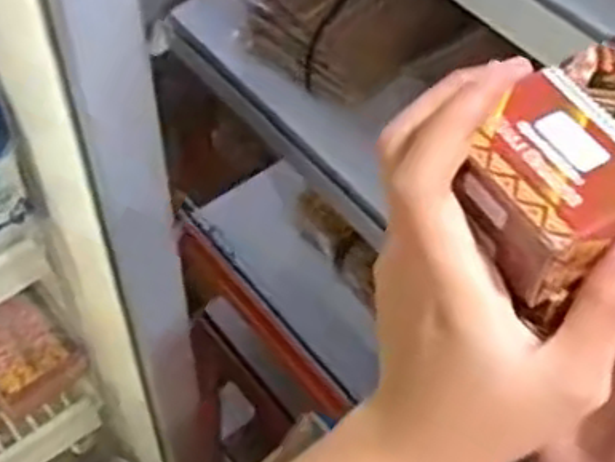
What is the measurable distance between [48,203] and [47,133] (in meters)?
0.069

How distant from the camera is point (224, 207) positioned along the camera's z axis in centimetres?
106.9

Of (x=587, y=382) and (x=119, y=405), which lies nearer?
(x=587, y=382)

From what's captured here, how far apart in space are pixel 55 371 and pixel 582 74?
27.56 inches

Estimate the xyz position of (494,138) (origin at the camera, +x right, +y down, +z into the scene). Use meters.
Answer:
(0.055, -0.028, 0.286)

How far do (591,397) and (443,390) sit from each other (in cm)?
4.6

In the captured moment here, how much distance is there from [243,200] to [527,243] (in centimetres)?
81.4

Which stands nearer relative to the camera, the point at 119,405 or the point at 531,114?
the point at 531,114

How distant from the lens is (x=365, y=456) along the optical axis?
33.3cm

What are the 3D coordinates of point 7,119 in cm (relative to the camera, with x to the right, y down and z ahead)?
(-20.7, -7.7, 60.5)

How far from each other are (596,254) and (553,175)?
0.028m

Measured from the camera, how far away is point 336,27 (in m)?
0.688

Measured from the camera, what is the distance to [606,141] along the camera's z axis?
28.8cm

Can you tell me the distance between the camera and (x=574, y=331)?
0.298 metres

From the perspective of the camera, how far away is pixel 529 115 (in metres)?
0.292

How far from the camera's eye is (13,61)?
589 millimetres

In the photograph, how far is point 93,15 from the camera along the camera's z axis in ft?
1.316

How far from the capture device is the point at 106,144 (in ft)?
1.538

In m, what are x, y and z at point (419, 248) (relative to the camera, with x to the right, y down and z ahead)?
(0.034, 0.006, 0.291)

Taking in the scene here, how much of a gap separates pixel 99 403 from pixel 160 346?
0.947 ft
